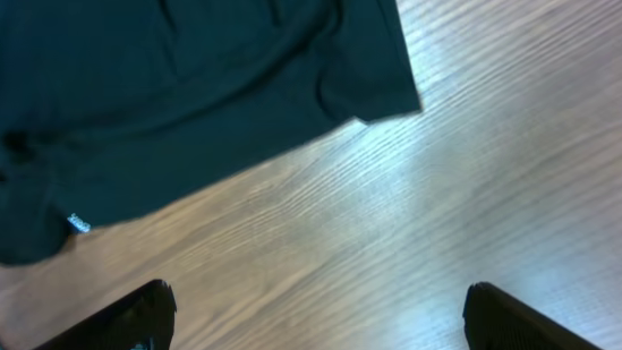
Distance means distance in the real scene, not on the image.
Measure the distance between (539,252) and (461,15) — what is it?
0.206 meters

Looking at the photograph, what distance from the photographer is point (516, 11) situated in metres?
0.281

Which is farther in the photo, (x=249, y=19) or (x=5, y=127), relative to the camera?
(x=5, y=127)

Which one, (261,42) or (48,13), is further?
(48,13)

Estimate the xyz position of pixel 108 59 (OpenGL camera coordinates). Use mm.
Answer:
(-230, 131, -416)

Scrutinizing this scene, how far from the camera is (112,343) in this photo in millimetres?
69

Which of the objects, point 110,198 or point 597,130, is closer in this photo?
point 597,130

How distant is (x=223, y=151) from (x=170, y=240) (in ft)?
0.426

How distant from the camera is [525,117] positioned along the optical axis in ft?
0.951

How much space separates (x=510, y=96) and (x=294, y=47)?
19.3 centimetres

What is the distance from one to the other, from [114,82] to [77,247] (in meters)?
0.221

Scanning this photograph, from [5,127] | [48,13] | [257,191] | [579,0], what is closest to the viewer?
[579,0]

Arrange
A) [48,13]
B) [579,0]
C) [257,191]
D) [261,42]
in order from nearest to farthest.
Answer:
[579,0], [261,42], [257,191], [48,13]

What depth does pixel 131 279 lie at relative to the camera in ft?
1.490

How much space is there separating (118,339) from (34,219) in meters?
0.512

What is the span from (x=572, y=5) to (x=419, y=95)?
12.8 centimetres

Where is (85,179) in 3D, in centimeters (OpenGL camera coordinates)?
(-27.5, -0.5, -45.2)

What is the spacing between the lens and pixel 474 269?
321 millimetres

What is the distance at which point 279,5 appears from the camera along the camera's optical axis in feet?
1.121

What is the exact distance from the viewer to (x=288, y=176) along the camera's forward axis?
36.6 centimetres

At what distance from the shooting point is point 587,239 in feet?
0.946

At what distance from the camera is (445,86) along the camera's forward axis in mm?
306

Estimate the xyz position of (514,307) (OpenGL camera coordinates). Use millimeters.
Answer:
(42, -27, -75)
